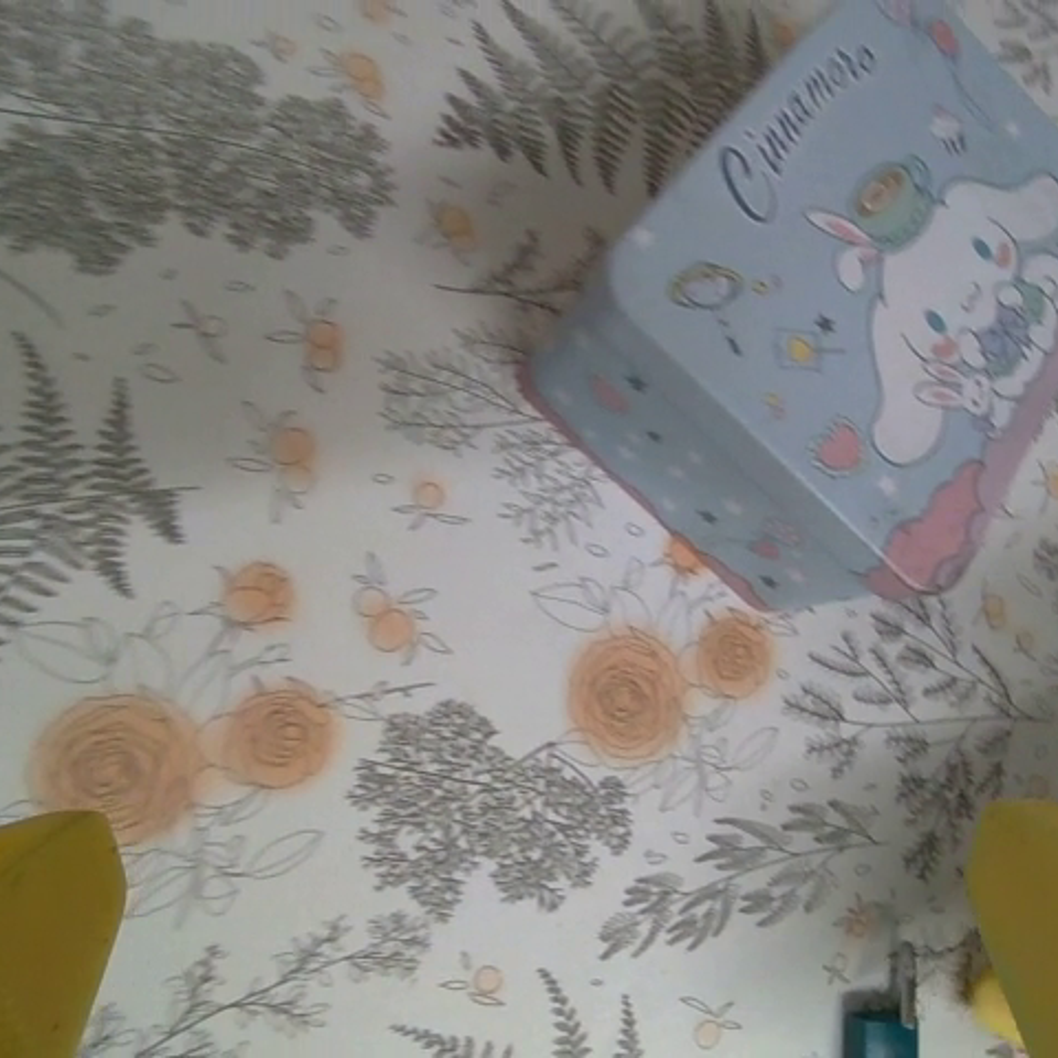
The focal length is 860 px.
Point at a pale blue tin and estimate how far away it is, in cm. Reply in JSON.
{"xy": [856, 307], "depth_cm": 23.5}
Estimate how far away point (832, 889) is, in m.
0.283
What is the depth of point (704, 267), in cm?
22.0
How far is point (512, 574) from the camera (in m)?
0.267
